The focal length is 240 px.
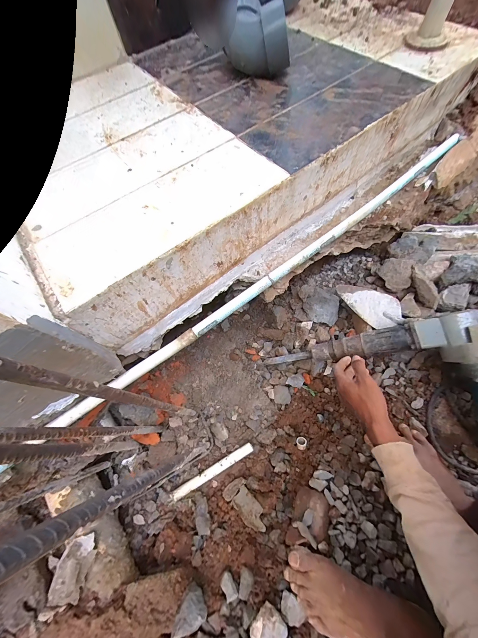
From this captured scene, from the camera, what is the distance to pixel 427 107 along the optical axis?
0.540m

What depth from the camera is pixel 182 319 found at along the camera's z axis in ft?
1.589

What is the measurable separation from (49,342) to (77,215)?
0.752ft

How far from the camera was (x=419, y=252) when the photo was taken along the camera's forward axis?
62.8 cm

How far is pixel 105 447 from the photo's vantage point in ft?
1.109

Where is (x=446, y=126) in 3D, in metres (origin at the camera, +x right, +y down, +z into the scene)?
(0.542, -0.503, 0.627)

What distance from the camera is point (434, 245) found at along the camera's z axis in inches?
25.03

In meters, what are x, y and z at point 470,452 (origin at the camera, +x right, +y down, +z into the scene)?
(0.432, 0.249, 0.447)

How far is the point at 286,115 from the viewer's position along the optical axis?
475mm

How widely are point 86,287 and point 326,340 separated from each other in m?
0.539

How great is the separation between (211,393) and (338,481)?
347mm

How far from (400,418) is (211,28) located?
1050 mm

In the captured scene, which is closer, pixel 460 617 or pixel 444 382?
pixel 460 617

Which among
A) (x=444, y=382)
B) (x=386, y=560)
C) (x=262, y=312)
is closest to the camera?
(x=386, y=560)

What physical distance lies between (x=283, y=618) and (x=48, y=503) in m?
0.480

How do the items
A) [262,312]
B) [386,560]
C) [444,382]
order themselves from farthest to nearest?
[262,312]
[444,382]
[386,560]

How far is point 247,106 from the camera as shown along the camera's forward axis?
0.504 metres

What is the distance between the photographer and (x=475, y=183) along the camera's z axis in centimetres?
69.9

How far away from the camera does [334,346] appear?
0.557 meters

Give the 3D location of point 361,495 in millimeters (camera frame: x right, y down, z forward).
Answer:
(243, 349, 475)

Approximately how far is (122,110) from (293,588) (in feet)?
3.226

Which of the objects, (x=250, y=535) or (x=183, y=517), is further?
(x=183, y=517)

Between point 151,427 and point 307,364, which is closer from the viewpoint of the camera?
point 151,427
